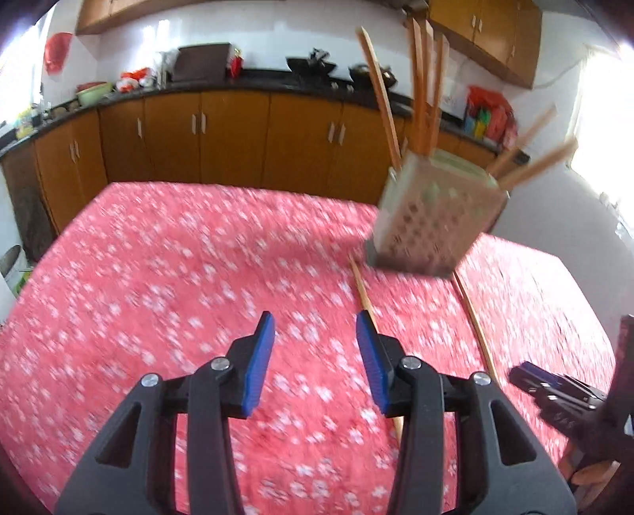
Q1. what is distance of the spot at pixel <463, 324> to the camera
Answer in centimetres. Return JSON.
A1. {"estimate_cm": 23.6}

Q2. what is distance of the spot at pixel <197, 178> to the camera
Answer in centimetres. Return JSON.
A2. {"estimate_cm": 126.0}

Q3. what is distance of the spot at pixel <140, 280> to the camera
Answer in centimetres. Return JSON.
A3. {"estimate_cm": 20.0}

Q4. what is distance of the spot at pixel <317, 447> to the camera
Answer in centimetres. Return JSON.
A4. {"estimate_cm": 13.0}

Q5. what is distance of the spot at pixel <480, 273> to the camera
Answer in centimetres. Return JSON.
A5. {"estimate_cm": 32.0}

Q6. what is distance of the spot at pixel <386, 174> to the camera
Answer in centimetres. Return JSON.
A6. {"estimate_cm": 136.3}

Q7. Judge whether the spot at pixel <291, 83> lies more than 61 centimeters away from the camera. Return JSON.
A7. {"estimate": true}

Q8. Between the spot at pixel <197, 178> and the spot at pixel <317, 447>, what's the distance? Answer in centimetres. Return JSON.
A8. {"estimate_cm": 145.9}

